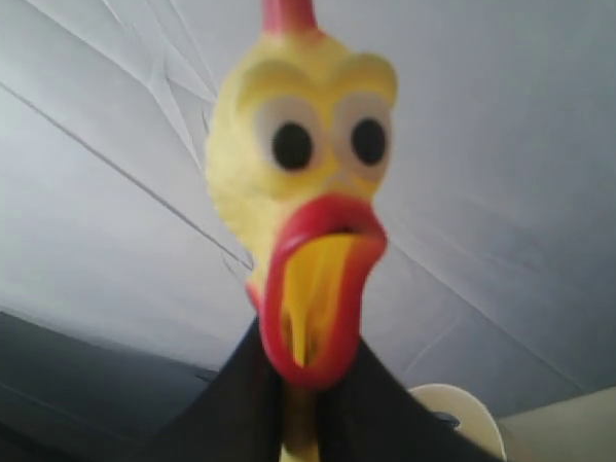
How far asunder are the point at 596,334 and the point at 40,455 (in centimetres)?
91.6

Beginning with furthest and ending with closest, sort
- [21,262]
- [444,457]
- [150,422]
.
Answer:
[150,422] > [21,262] > [444,457]

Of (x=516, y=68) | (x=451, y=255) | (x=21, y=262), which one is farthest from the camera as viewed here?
(x=21, y=262)

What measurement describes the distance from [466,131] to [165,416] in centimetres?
109.1

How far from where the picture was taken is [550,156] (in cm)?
39.7

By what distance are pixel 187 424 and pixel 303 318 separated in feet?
0.082

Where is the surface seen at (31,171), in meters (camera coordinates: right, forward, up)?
(-0.277, 0.504, 0.060)

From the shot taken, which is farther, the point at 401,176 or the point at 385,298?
the point at 385,298

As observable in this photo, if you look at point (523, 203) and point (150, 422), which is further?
point (150, 422)

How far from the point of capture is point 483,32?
33.3 cm

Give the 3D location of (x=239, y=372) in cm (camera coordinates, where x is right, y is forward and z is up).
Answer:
(-1.2, 8.6, -2.4)

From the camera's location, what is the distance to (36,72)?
1.367 feet

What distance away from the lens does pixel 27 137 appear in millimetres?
470

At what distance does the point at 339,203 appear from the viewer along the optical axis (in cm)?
7.7

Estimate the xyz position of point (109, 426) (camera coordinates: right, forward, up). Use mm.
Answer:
(-514, 1343, -505)

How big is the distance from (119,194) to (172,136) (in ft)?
0.345

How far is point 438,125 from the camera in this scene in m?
0.391

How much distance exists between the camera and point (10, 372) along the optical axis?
1167 mm

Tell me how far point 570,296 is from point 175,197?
40.1cm

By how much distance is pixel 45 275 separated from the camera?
645 millimetres

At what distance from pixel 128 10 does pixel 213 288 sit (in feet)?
1.077

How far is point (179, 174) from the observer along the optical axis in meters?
0.474
